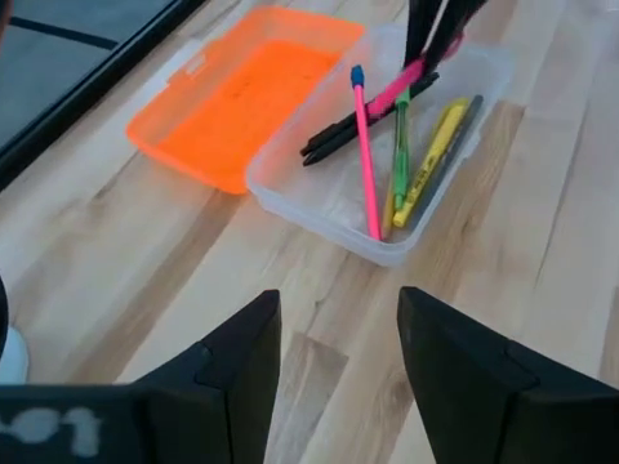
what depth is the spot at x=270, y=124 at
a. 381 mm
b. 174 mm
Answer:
a
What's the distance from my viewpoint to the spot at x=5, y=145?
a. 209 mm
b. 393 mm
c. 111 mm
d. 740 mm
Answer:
b
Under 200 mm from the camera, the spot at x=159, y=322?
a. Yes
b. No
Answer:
b
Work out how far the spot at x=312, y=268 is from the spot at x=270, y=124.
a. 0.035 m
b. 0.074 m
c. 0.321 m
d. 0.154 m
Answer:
d
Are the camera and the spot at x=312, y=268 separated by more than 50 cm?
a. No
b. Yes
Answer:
a
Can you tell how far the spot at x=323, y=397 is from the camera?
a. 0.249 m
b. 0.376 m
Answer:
a
